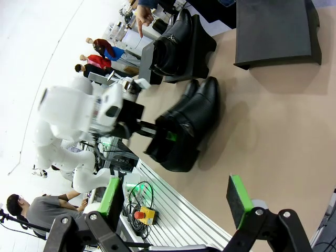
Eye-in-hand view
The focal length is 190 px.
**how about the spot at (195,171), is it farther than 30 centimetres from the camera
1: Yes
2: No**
1

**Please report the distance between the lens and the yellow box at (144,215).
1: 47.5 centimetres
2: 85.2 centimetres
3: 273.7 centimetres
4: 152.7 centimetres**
2

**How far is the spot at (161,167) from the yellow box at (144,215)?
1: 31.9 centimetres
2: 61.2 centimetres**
1

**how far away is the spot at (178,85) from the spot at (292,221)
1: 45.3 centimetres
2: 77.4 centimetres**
2

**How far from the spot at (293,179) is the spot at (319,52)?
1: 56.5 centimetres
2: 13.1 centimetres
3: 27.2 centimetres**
3

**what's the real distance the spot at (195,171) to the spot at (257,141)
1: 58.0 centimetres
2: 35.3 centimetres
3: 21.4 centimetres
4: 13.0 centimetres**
3

